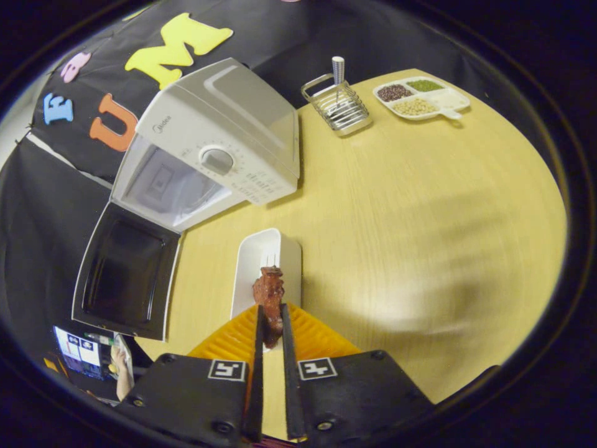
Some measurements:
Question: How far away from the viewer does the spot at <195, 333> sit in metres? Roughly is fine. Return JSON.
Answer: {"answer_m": 0.29}

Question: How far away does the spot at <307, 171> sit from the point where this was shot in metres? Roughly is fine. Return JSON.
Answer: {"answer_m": 0.34}

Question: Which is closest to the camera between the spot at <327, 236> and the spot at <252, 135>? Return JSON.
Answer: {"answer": "spot at <252, 135>"}

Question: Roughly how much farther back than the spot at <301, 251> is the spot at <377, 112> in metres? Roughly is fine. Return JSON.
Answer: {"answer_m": 0.05}

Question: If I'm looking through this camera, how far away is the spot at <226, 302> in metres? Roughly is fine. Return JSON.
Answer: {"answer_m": 0.29}

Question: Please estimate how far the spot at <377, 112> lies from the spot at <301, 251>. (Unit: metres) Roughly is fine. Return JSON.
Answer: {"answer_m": 0.32}

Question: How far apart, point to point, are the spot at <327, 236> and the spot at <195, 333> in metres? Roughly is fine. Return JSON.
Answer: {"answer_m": 0.32}

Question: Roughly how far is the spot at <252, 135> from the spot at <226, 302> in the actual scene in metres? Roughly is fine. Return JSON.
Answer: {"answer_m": 0.29}

